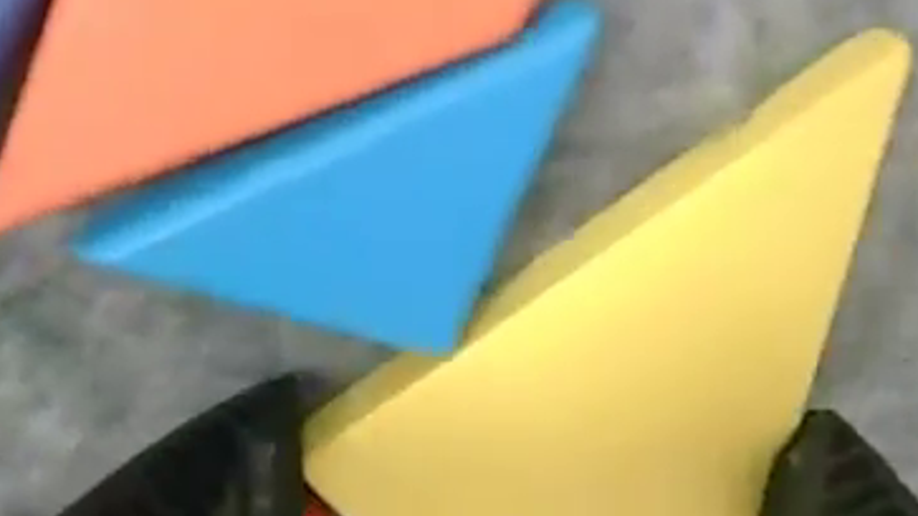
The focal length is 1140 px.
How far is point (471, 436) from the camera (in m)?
0.110
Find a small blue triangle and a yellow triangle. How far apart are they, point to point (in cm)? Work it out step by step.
Small blue triangle: pixel (362, 221), depth ≈ 9.9 cm
Yellow triangle: pixel (560, 479), depth ≈ 11.3 cm
Offset across the image ≈ 3.2 cm
Depth offset = 11.3 − 9.9 = 1.4 cm
Total distance = √(offset across the image² + depth offset²) = √(3.2² + 1.4²) = 3.5 cm
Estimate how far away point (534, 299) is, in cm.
10.5
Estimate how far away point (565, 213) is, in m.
0.109
